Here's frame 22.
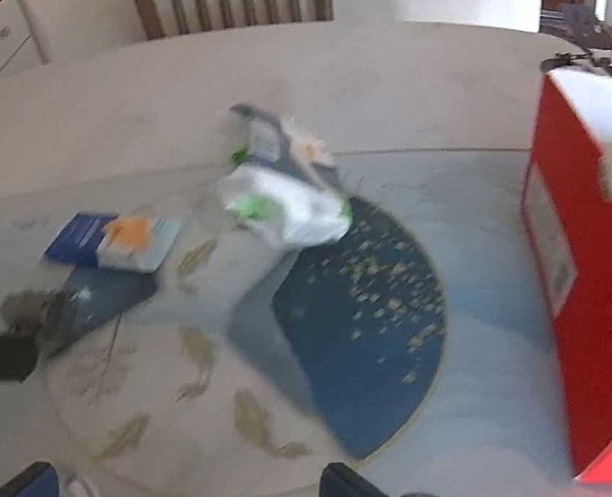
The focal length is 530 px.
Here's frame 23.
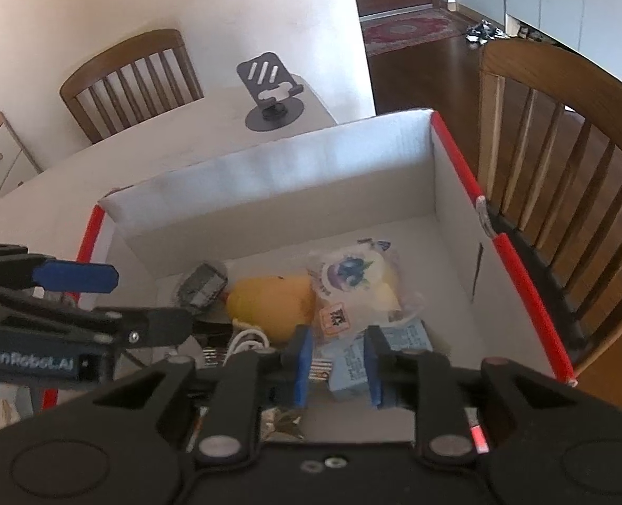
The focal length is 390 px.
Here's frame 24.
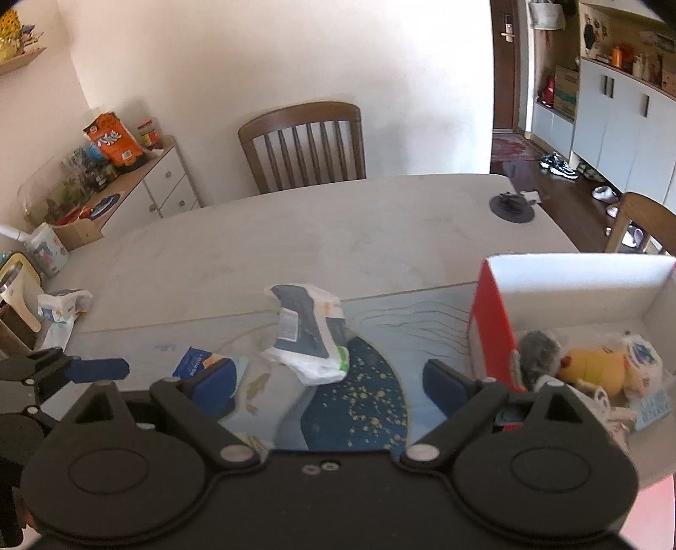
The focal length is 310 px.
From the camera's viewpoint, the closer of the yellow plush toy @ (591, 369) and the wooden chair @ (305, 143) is the yellow plush toy.
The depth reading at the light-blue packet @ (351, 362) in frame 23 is 24.1 centimeters.
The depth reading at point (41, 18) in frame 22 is 115.7 centimeters.
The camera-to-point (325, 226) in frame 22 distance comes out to 32.0 centimeters.
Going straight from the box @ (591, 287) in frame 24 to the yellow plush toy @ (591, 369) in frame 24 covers 8.8 centimeters.
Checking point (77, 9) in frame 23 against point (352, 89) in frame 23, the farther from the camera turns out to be point (352, 89) in frame 23.
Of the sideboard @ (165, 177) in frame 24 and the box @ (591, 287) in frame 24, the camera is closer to the box.
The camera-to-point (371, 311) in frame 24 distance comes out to 36.7 centimeters.
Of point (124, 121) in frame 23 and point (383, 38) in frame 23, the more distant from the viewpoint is point (383, 38) in frame 23.
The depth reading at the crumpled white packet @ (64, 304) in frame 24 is 40.0 centimeters.
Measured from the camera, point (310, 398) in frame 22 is 26.9 centimeters away.
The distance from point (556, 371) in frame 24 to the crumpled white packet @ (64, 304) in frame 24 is 70.2 centimeters.
